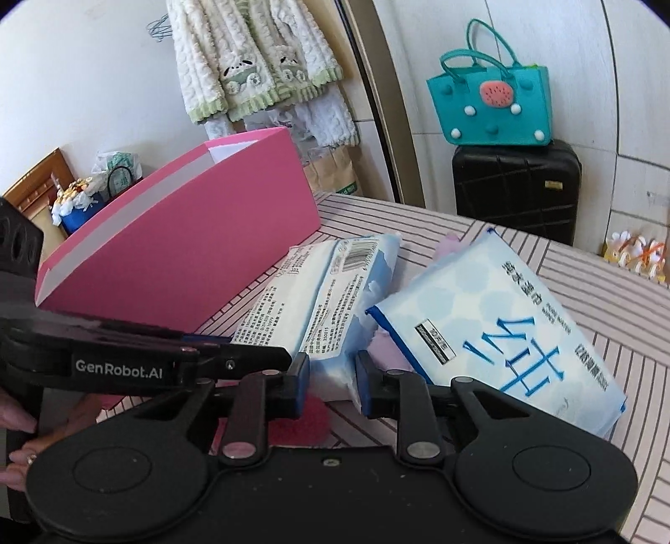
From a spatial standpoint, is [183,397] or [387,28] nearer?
[183,397]

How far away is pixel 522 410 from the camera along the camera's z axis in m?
0.067

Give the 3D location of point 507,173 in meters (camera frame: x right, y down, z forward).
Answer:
(0.431, -0.287, 0.634)

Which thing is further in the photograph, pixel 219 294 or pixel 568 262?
pixel 219 294

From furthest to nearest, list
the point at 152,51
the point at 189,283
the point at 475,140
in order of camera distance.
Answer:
the point at 152,51, the point at 475,140, the point at 189,283

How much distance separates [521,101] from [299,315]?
29.19 inches

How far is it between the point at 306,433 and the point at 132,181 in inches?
56.55

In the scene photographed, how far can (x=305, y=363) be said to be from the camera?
124 mm

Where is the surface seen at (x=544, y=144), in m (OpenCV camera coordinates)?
(0.518, -0.354, 0.562)

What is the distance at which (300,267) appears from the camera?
20.0cm

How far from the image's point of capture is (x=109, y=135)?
3.446ft

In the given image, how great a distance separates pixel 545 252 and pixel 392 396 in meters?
0.189

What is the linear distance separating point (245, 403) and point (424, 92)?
103.6 centimetres

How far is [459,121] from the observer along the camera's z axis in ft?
2.174

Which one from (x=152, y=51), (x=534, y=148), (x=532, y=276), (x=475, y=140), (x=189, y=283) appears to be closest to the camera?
(x=532, y=276)

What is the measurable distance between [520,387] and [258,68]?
1.089 m

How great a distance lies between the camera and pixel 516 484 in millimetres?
41

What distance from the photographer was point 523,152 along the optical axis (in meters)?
0.605

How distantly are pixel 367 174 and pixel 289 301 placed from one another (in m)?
1.279

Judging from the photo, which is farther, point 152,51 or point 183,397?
point 152,51

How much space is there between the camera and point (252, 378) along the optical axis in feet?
0.307

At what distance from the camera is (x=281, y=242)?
0.290 meters

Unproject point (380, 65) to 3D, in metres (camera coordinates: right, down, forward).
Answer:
(0.192, -0.874, 0.968)
